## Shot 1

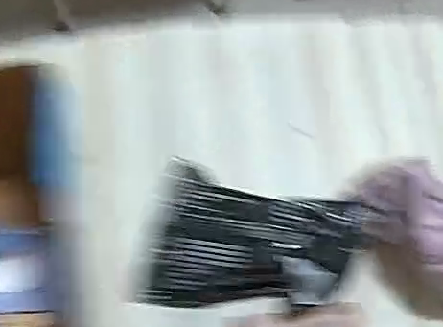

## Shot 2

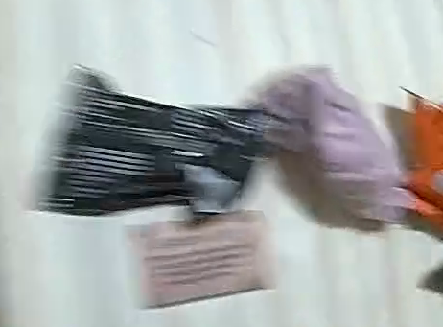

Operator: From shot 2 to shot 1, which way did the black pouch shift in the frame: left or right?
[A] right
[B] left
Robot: A
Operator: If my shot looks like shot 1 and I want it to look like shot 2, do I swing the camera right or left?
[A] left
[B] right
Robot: B
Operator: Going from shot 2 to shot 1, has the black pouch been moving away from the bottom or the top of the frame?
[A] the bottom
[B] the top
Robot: B
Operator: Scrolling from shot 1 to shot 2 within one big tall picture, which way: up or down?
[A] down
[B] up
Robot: A
